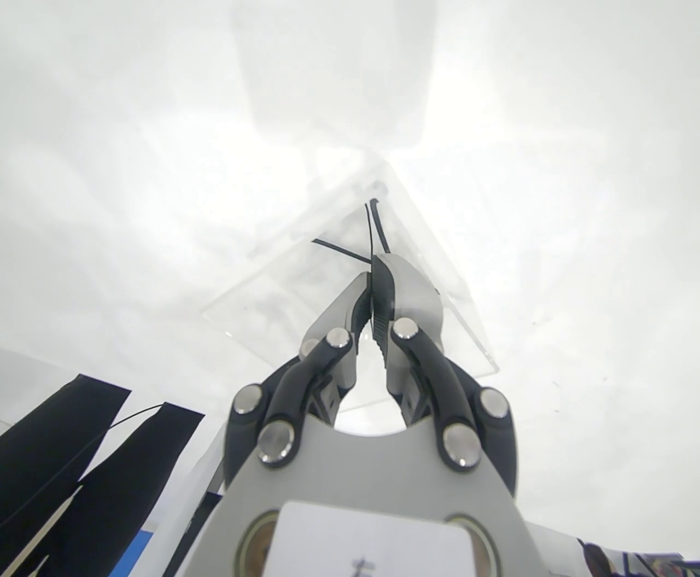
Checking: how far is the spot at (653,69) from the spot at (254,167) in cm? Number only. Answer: 14.1
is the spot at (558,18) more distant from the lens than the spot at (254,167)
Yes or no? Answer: No
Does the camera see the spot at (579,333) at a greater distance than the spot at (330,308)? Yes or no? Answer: Yes
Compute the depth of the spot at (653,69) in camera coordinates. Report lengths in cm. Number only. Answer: 7.3
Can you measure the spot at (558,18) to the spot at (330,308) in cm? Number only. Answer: 11.8
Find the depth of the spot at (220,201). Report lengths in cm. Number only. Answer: 11.6
